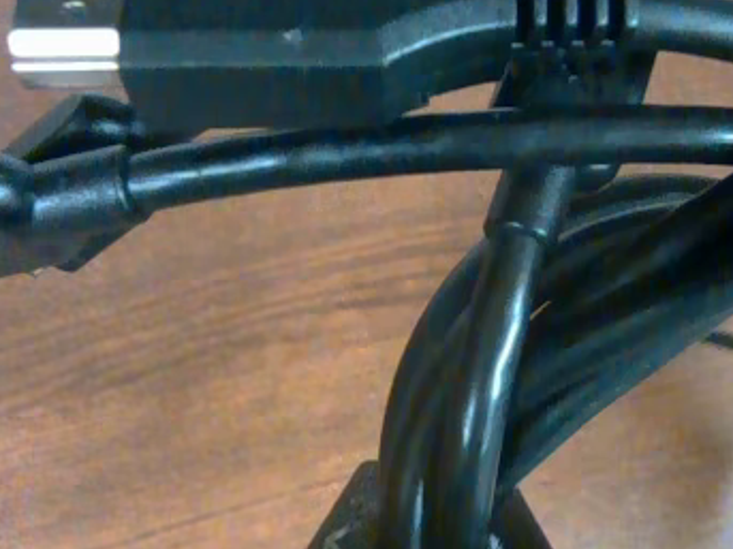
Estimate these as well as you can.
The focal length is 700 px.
> What is the depth value of pixel (304, 137)?
Approx. 75 mm
> What is the distance between pixel (304, 137) and pixel (481, 507), measured point to point?
Approx. 44 mm
> Of pixel (234, 441) and pixel (28, 180), which has the smaller depth?
Pixel (28, 180)
> How far does the camera sit from pixel (319, 308)?
Approx. 324 mm
> What's the z-distance of pixel (481, 507) from the camera?
Approx. 76 mm
> When you look at this picture and think about how far things are from the camera, which would you say is nearer, pixel (411, 214) or pixel (238, 543)?
Pixel (238, 543)
> Give an estimate of the distance between pixel (234, 441) and pixel (319, 308).
Approx. 68 mm
